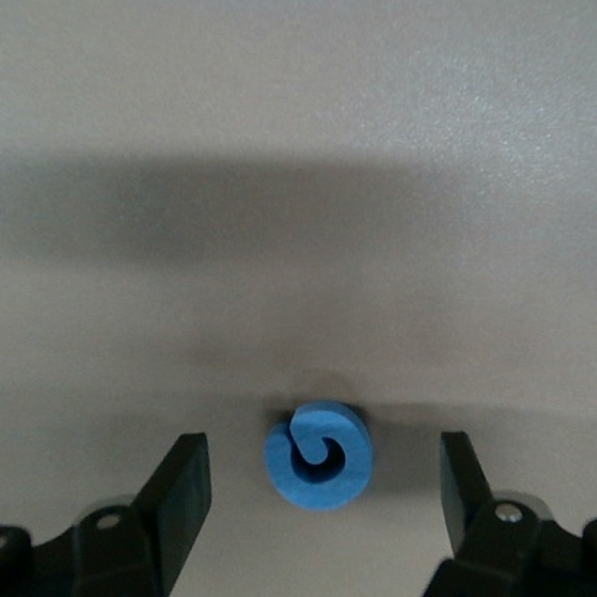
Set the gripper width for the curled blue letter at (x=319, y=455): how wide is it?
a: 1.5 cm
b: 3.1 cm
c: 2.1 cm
b: 3.1 cm
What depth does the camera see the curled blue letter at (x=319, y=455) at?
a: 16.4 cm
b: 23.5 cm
a: 16.4 cm
